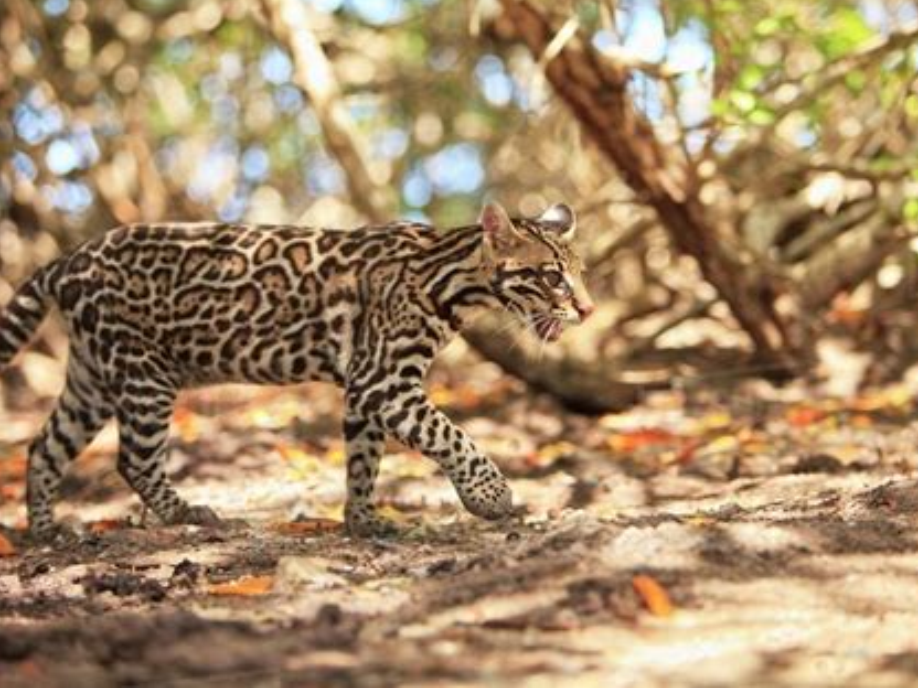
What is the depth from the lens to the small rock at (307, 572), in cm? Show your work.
Opposite edges: (275, 575), (347, 580)
True size parallel to the image plane ~ 25.8 cm
Apparent size = sqrt((347 - 275)**2 + (580 - 575)**2) = 72 px
Focal length ~ 1630 px
Depth = focal length * true size / apparent size = 1630 * 25.8 / 72 = 584.1 cm
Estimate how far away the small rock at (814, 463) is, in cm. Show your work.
Opposite edges: (791, 467), (844, 467)
True size parallel to the image plane ~ 29.7 cm
Apparent size = 844 - 791 = 53 px
Depth = focal length * true size / apparent size = 1630 * 29.7 / 53 = 913.4 cm
